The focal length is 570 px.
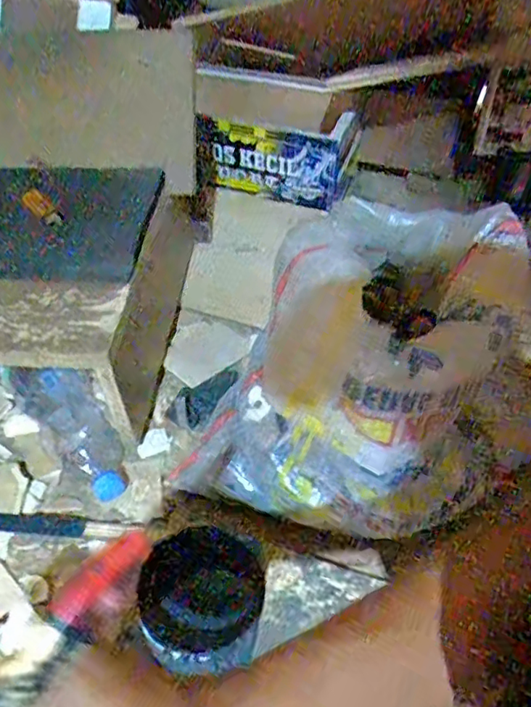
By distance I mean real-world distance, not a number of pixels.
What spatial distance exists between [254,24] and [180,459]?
587 mm

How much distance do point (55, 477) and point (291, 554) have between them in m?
0.305

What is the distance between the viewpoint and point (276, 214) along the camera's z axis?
1.014 m

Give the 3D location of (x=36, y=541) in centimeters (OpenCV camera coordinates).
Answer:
(-26.0, 21.4, 64.6)

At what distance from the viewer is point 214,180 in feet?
3.245

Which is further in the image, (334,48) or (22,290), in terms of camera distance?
(334,48)

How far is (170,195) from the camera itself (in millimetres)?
848

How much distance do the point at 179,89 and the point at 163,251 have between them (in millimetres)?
231

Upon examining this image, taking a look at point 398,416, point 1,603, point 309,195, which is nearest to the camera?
point 398,416

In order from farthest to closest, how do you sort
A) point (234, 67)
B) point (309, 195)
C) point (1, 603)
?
point (309, 195)
point (234, 67)
point (1, 603)

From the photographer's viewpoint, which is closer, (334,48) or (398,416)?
(398,416)

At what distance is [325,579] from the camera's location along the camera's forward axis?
625 millimetres

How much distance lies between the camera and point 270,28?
77.0 cm

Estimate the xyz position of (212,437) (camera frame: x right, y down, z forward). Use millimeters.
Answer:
(-63, 99, 666)

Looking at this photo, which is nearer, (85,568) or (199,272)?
(85,568)

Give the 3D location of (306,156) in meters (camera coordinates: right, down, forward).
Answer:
(0.064, -0.307, 0.886)

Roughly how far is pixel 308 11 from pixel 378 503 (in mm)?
570

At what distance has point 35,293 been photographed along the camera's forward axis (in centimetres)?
61.4

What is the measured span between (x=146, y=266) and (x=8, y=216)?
0.245 m

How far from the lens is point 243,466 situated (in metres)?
0.634

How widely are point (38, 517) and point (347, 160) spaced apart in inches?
31.31

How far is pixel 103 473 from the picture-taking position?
66.4 cm

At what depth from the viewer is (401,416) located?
0.417 meters
